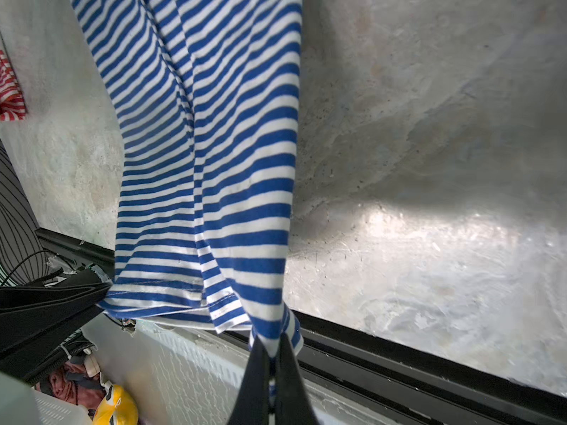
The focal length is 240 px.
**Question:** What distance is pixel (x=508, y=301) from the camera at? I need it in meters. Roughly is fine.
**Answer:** 0.13

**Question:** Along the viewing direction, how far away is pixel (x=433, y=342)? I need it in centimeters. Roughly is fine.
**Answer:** 16

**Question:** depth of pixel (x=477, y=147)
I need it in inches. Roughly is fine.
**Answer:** 5

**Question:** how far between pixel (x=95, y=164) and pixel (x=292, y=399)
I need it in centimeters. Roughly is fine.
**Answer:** 35

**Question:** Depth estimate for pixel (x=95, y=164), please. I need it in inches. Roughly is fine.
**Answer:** 11

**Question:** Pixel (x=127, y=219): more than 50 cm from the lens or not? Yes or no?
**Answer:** no

